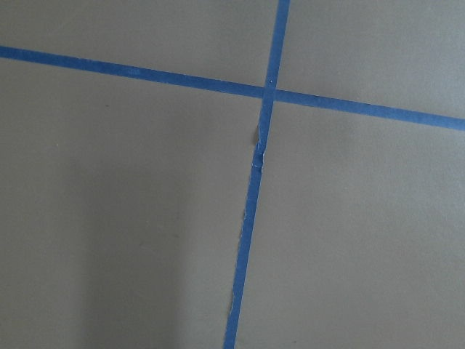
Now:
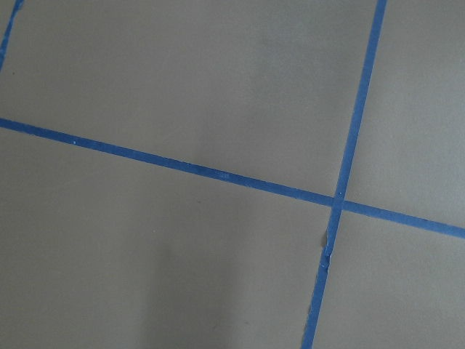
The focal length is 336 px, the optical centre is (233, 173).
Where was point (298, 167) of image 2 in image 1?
[221, 55]
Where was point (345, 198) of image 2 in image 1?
[277, 87]
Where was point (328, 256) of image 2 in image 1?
[261, 154]
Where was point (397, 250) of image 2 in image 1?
[337, 141]
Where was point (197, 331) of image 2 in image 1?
[122, 250]
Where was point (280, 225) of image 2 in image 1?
[204, 125]
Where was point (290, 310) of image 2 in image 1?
[223, 217]
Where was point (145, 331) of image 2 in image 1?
[63, 256]
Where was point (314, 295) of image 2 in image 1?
[249, 199]
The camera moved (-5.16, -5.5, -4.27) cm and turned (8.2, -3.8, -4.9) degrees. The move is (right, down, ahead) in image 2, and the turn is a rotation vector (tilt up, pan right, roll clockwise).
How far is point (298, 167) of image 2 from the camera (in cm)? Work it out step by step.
Match in image 1: (221, 55)
Lens distortion: small
With the camera's turn undone = (221, 55) rotated by (-8.2, 3.8, 4.9) degrees = (251, 107)
Disparity in y = 107 - 167 = -60 px
Pixels from centre = 107 - 173 = -66 px
Depth = (focal length * move down - pixels from centre * move ahead) / disparity = (336 * (-5.5) - (-66) * (-4.27)) / (-60) = (-1848 - 281.82) / (-60) = -2129.82 / (-60) = 35.5 cm
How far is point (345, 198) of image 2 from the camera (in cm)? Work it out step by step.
Match in image 1: (277, 87)
Lens distortion: small
With the camera's turn undone = (277, 87) rotated by (-8.2, 3.8, 4.9) degrees = (304, 141)
Disparity in y = 141 - 198 = -57 px
Pixels from centre = 141 - 173 = -32 px
Depth = (focal length * move down - pixels from centre * move ahead) / disparity = (336 * (-5.5) - (-32) * (-4.27)) / (-57) = (-1848 - 136.64) / (-57) = -1984.64 / (-57) = 34.8 cm
